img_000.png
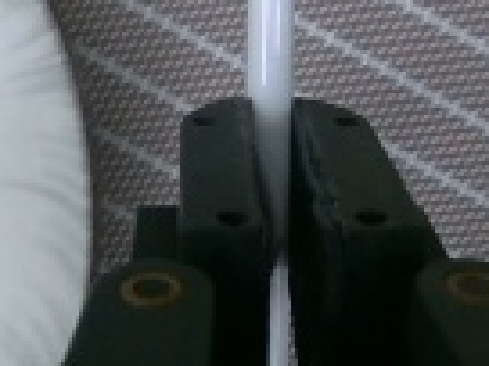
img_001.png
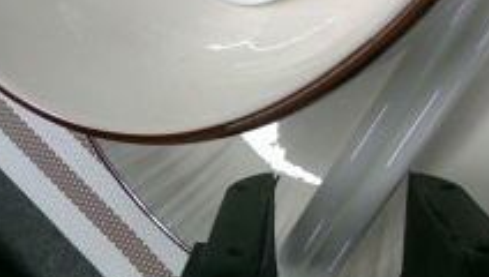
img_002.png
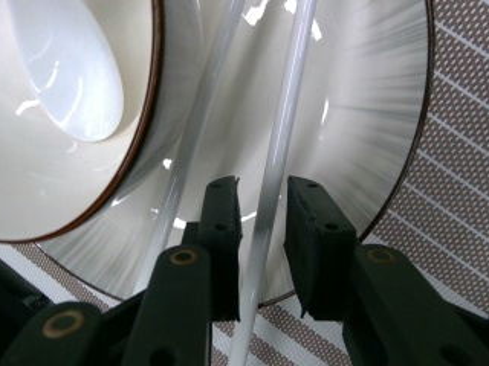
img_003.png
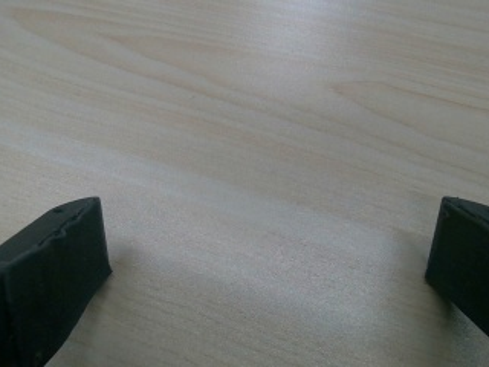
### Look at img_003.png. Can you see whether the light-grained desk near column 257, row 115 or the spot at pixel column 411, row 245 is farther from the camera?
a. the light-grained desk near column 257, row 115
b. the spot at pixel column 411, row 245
a.

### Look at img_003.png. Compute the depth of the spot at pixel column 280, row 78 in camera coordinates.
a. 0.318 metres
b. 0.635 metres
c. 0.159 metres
c.

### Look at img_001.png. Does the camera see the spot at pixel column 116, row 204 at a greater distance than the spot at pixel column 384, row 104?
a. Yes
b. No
a.

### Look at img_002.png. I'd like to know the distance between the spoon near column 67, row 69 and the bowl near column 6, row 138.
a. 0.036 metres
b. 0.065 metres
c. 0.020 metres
a.

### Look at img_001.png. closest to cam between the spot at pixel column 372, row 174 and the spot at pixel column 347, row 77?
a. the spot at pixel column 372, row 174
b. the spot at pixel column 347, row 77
b.

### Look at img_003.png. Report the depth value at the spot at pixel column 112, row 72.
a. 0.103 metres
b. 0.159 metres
b.

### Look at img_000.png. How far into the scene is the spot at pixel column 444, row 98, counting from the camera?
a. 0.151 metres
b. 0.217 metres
a.

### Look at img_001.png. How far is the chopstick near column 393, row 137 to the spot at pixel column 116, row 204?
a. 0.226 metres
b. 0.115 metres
b.

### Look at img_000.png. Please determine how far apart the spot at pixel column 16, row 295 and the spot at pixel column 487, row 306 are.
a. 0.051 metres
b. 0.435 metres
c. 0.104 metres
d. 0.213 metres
c.

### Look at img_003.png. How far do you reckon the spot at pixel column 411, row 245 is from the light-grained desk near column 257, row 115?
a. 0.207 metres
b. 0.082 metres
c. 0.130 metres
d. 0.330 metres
b.

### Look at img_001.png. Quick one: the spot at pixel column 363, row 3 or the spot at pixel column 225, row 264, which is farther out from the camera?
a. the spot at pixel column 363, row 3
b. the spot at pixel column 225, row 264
a.

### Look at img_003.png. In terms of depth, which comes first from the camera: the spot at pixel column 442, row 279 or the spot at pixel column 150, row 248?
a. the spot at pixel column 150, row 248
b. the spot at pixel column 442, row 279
b.

